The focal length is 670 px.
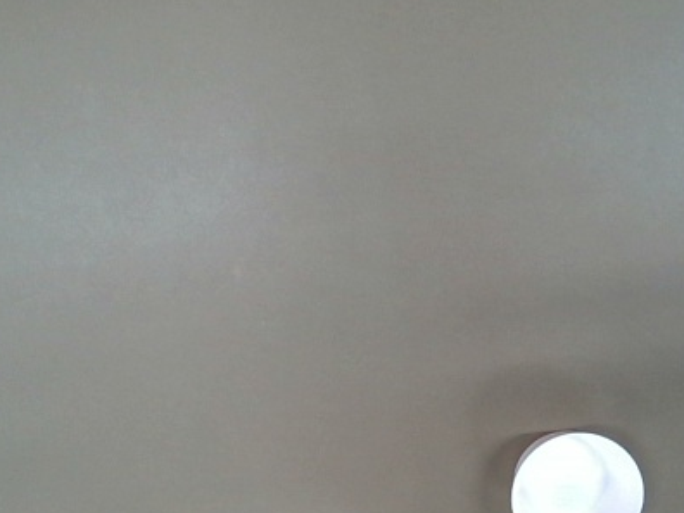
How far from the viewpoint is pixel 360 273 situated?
61.8 centimetres

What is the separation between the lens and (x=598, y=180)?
60.4 cm

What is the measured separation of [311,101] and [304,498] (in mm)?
371

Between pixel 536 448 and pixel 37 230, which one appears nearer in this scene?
pixel 536 448

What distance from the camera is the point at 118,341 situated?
2.075ft

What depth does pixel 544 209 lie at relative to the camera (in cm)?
60.7

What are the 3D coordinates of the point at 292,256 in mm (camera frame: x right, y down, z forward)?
(-45, 1, 621)

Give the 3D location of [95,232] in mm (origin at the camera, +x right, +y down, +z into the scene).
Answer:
(-227, -21, 630)

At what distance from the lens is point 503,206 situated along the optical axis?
60.9 cm

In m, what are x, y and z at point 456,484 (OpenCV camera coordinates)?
(0.110, 0.219, 0.621)

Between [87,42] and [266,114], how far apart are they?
0.568ft

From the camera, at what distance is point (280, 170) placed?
61.8 centimetres

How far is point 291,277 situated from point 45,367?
0.826 feet

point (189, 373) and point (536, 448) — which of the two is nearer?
point (536, 448)

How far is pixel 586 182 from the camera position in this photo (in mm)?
604

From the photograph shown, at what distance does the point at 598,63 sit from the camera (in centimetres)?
59.9

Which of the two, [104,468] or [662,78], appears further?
[104,468]

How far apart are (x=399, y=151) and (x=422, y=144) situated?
0.021 meters

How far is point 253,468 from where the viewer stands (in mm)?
630

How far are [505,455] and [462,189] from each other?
0.830 ft

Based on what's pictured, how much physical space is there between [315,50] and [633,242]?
0.333 m
